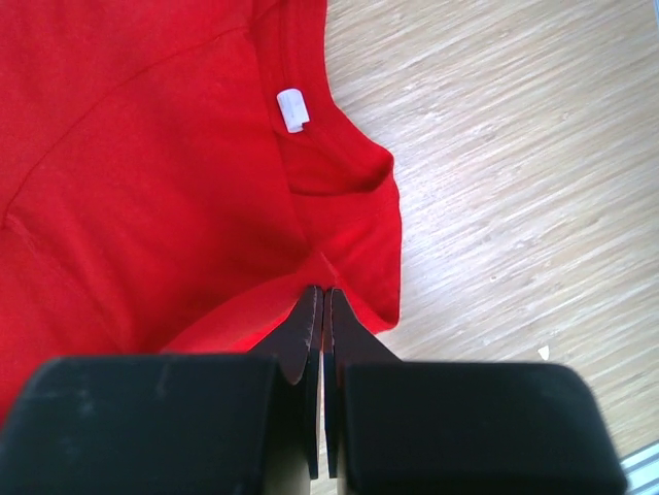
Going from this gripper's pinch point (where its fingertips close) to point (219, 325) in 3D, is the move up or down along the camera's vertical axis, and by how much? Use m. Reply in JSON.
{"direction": "down", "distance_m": 0.034}

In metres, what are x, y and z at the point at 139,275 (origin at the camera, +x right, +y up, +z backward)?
(-0.132, -0.020, -0.276)

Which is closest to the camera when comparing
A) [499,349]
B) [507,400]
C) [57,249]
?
[507,400]

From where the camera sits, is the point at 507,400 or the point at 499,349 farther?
the point at 499,349

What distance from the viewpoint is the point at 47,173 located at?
25.7 centimetres

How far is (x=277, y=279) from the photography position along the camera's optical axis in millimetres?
276

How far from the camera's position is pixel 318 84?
267 mm

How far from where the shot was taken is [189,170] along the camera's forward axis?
0.26 meters

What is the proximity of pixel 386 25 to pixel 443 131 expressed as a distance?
0.08 metres

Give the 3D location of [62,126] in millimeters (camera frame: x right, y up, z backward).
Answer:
(-170, 76, -252)

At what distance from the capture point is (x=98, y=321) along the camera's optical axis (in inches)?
11.14

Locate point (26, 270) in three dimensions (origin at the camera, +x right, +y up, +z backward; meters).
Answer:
(-0.206, -0.016, -0.269)

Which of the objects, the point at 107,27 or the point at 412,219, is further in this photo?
the point at 412,219

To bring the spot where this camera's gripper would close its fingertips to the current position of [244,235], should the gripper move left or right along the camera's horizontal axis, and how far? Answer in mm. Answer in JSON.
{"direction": "left", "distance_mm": 57}

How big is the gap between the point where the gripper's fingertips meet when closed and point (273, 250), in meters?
0.14

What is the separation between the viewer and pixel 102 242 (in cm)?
26.7

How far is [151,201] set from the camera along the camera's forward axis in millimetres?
264

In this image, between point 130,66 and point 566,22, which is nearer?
point 130,66

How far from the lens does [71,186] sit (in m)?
0.26

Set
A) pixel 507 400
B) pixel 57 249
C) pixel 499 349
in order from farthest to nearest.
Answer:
pixel 499 349
pixel 57 249
pixel 507 400

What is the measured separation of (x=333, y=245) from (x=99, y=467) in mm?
261

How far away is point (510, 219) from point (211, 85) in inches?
9.40

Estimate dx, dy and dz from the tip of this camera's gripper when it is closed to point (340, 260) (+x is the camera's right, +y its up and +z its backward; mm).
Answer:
(10, 8, -144)

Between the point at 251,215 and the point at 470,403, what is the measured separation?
0.839 feet

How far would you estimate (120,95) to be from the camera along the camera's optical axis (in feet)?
0.82

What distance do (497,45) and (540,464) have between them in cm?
31.4

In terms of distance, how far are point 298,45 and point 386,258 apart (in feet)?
0.52
